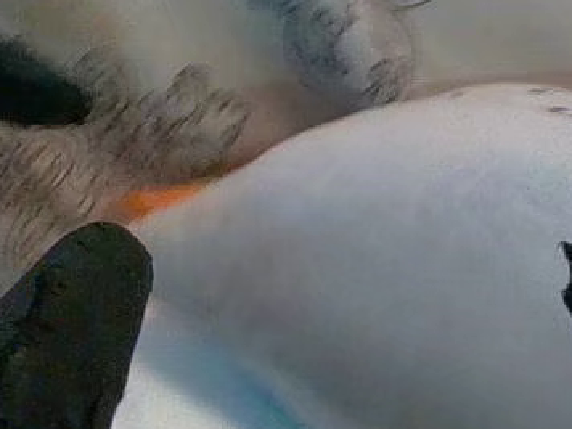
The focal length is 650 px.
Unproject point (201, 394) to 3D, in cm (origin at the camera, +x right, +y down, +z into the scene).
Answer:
(-4.0, 8.6, 31.6)

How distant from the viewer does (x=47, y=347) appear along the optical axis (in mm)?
72

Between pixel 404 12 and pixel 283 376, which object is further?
pixel 404 12

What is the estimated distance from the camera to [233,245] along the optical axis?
9.91 inches

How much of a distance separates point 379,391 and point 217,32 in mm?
226

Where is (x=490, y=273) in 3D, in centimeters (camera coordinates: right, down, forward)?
(6.2, 1.8, 19.4)

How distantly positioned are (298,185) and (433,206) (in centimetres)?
5.7

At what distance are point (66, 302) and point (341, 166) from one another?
0.585 feet

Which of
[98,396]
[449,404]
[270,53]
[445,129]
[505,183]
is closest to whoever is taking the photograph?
[98,396]

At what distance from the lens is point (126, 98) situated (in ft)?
1.163

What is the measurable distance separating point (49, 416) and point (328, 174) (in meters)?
0.187

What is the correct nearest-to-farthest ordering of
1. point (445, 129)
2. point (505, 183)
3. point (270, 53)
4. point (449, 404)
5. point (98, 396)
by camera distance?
point (98, 396) < point (449, 404) < point (505, 183) < point (445, 129) < point (270, 53)

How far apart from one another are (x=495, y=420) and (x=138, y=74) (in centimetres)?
25.6

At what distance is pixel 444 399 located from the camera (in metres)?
0.187

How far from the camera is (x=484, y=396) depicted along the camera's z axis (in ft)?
0.588

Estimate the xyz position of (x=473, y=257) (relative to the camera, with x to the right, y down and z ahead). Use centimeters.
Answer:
(5.8, 1.3, 19.9)

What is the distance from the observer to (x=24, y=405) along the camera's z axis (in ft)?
0.216

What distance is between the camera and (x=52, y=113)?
0.728 feet

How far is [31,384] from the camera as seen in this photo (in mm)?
68

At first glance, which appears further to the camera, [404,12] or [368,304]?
[404,12]

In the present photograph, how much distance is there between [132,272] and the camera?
0.098 metres

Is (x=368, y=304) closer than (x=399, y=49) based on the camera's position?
Yes

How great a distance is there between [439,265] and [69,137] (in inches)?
9.04
